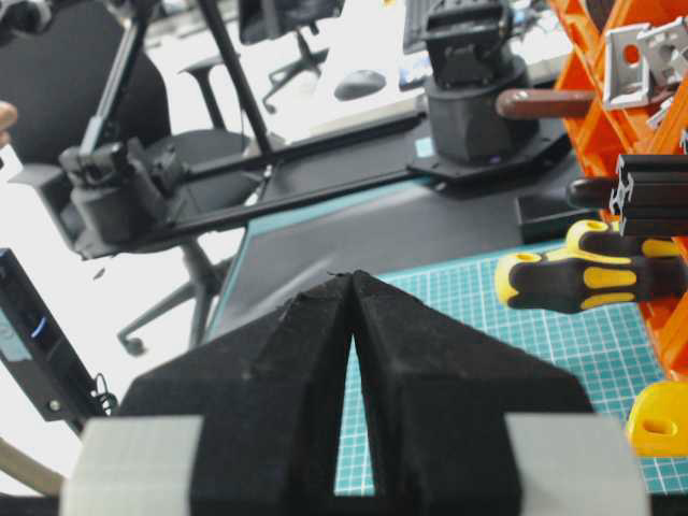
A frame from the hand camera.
How far away does pixel (376,155) sit from the point where this was shot? Answer in cm. Roughly is fine. Format: JSON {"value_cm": 86}
i need the depth for pixel (490,26)
Answer in cm. Roughly is fine. Format: JSON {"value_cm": 65}
How distant is pixel (607,169) from pixel (376,155)? Answer in cm. Roughly is fine. Format: JSON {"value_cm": 44}
